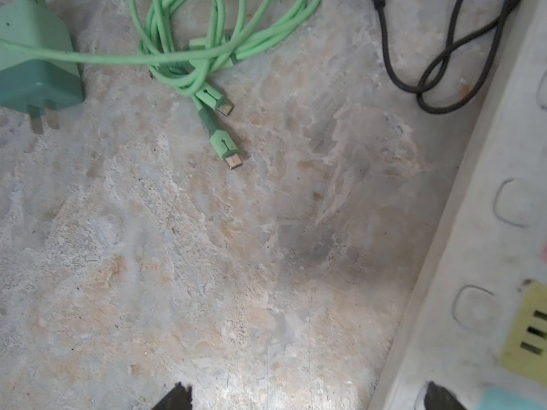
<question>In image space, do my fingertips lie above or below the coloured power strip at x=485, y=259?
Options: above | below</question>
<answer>below</answer>
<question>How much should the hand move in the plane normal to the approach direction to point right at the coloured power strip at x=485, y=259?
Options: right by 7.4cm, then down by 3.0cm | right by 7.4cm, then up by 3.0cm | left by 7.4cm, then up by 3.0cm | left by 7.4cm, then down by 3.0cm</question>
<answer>right by 7.4cm, then up by 3.0cm</answer>
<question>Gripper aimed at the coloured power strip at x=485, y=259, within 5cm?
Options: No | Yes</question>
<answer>No</answer>
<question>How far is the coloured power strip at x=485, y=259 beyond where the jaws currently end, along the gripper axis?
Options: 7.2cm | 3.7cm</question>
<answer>3.7cm</answer>
